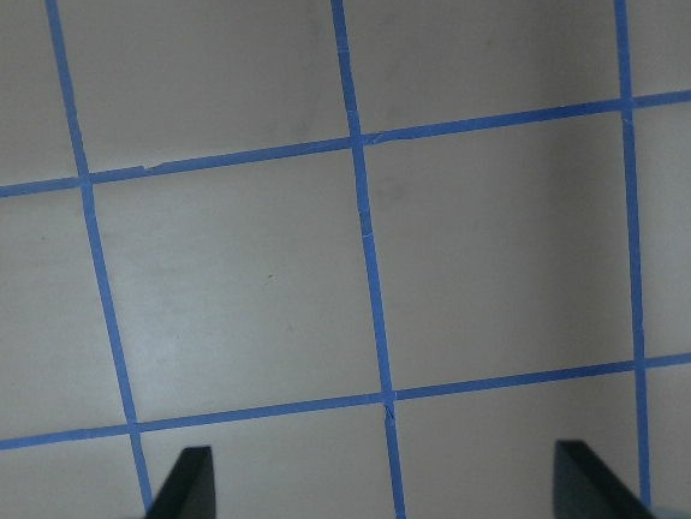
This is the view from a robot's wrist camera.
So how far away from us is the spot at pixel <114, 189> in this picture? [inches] approximately 19.6 inches
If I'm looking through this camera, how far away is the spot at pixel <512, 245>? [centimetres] approximately 50.7 centimetres
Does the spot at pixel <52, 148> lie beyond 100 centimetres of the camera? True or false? false
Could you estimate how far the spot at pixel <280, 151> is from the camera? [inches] approximately 19.4 inches
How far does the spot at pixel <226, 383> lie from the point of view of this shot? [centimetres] approximately 52.9 centimetres
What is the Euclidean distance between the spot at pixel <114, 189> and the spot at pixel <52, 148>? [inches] approximately 2.5 inches
